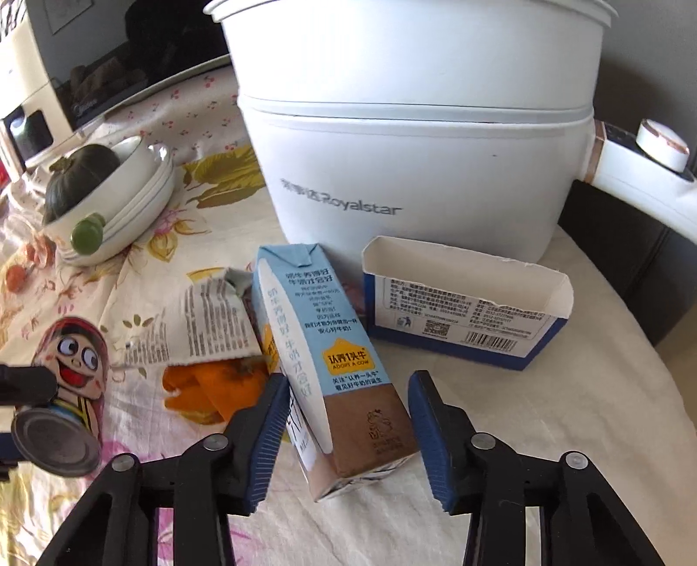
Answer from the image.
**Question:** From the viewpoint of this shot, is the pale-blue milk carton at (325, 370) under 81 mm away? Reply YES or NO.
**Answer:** NO

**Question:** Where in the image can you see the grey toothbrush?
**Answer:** no grey toothbrush in view

